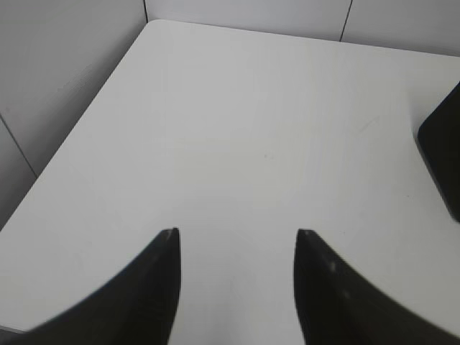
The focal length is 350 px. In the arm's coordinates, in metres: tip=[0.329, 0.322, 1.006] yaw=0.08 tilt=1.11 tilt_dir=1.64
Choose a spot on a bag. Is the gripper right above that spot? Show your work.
Bag: pixel (442, 154)
Where the gripper would land: below the picture
Offset right in the picture: about 0.251 m
Offset up in the picture: about 0.234 m
Picture right, in the arm's axes = (cos(yaw), sin(yaw)) = (cos(0.08), sin(0.08)) = (0.997, 0.080)
Picture up, in the arm's axes = (-sin(yaw), cos(yaw)) = (-0.080, 0.997)
Move = offset right * picture right + offset up * picture up = 0.251 * (0.997, 0.080) + 0.234 * (-0.080, 0.997) = (0.232, 0.253) m
New position = tip + move = (0.329, 0.322) + (0.232, 0.253) = (0.561, 0.575) m
Length of the move = sqrt(0.232^2 + 0.253^2) = 0.343 m
Lined up (within 0.02 m)? 0.343 >= 0.02, so no
